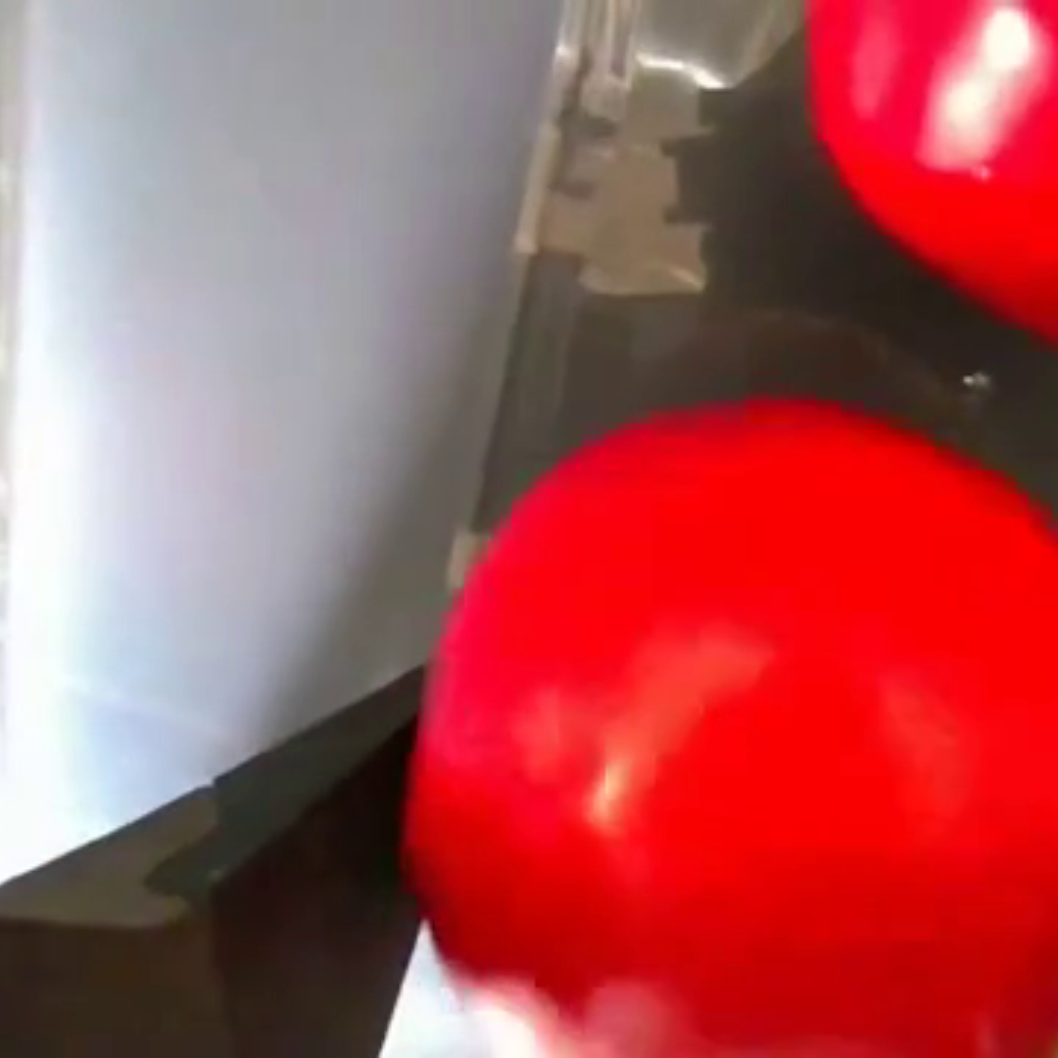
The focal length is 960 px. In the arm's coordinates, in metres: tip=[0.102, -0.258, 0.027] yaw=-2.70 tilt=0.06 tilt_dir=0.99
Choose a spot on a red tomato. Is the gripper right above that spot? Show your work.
Red tomato: pixel (774, 733)
Where the gripper would land: (748, 704)
Gap right in the image ≈ 0.000 m
Gap up in the image ≈ 0.019 m, after correcting for the viewing angle (in raw pixels, the point is below the landing spot)
Image right, in the arm's axes = (cos(yaw), sin(yaw)) = (cos(-2.70), sin(-2.70)) = (-0.904, -0.427)
Image up, in the arm's axes = (-sin(yaw), cos(yaw)) = (0.427, -0.904)
Move = gap right × image right + gap up × image up = 0.000 × (-0.904, -0.427) + 0.019 × (0.427, -0.904) = (0.008, -0.017) m
New position = tip + move = (0.102, -0.258) + (0.008, -0.017) = (0.110, -0.275) m
Length of the move = √(0.008² + (-0.017)²) = 0.019 m
Lined up (within 0.02 m)? 0.019 < 0.02, so yes
